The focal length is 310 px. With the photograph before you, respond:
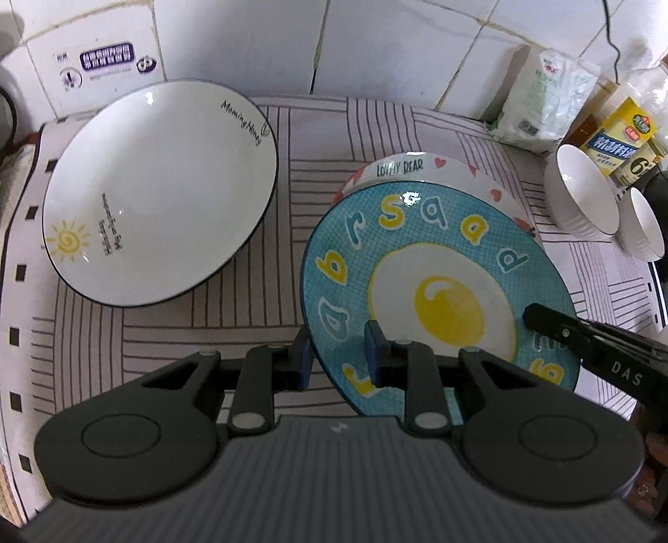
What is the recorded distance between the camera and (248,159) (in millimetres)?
230

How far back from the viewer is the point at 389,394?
0.144 metres

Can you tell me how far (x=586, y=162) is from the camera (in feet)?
0.923

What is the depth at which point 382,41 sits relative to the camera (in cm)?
24.3

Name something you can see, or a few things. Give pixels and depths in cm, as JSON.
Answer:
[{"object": "sun drawing", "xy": [68, 242], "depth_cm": 17.5}]

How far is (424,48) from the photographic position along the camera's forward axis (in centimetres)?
25.1

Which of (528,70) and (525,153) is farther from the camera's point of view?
(525,153)

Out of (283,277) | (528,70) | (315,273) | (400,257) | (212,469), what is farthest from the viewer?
(528,70)

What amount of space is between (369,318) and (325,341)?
4.0 centimetres

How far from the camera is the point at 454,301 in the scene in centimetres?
19.1

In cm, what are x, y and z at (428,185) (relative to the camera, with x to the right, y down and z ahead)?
(6.8, -5.2, 21.4)

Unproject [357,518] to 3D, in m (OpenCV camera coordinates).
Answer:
(0.003, 0.041, 0.035)

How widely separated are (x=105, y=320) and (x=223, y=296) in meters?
0.098

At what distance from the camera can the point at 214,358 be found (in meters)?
0.087

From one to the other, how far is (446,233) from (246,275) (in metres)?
0.144

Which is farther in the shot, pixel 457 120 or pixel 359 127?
pixel 457 120

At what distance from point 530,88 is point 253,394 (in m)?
0.369

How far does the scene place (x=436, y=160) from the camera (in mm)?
248
